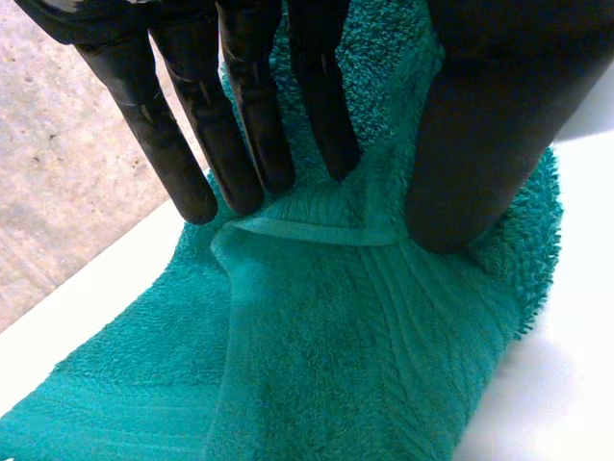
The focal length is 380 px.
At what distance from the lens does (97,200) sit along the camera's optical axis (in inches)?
22.16

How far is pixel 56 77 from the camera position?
53.7 centimetres

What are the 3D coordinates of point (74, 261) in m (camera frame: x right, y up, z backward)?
(-0.331, -0.044, -0.535)

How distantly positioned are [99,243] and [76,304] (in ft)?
0.64

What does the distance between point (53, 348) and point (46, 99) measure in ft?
1.27

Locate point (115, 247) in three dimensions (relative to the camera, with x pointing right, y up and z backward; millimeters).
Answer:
(-269, -25, -529)

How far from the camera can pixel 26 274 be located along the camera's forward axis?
0.49 meters

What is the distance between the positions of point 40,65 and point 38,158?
0.430ft

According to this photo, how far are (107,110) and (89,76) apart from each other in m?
0.05

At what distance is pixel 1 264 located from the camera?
1.565 ft

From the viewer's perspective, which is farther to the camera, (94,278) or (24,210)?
(24,210)

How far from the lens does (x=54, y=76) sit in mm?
535

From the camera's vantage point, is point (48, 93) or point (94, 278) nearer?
point (94, 278)

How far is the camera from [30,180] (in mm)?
505

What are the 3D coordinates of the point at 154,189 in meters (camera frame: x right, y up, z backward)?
(-0.253, 0.068, -0.626)

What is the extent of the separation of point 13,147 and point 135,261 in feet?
0.87

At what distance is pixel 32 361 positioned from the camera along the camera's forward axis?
1.020ft

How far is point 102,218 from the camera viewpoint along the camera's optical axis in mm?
566

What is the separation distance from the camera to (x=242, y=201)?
0.13 meters

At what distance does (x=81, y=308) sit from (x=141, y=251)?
3.43 inches

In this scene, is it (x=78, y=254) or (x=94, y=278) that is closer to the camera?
(x=94, y=278)
